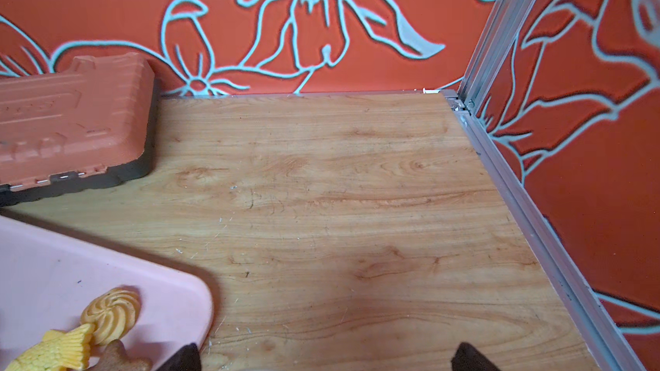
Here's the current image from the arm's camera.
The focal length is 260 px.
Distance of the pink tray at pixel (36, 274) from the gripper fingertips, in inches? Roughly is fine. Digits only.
12
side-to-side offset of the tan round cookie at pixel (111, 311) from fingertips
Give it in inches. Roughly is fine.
left 7
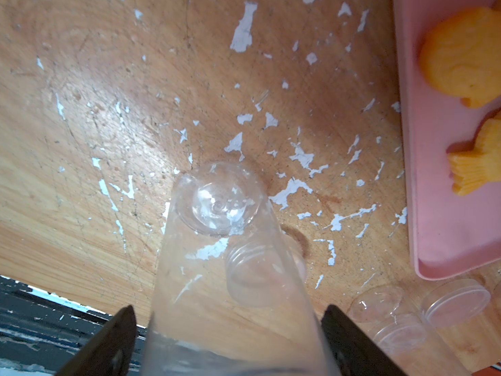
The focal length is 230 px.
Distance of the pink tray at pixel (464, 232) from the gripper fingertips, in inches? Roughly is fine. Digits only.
9
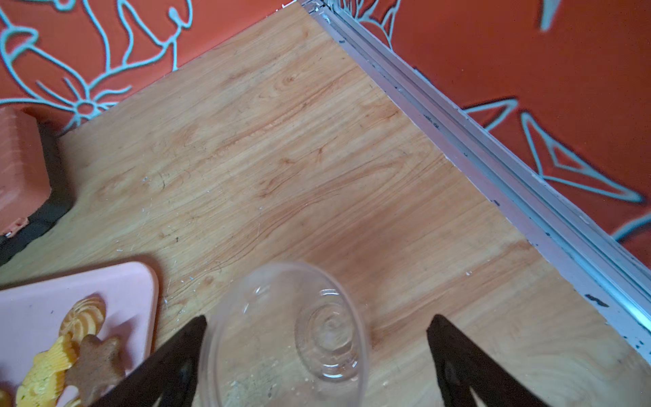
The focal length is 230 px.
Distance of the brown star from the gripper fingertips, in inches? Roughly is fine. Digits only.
9
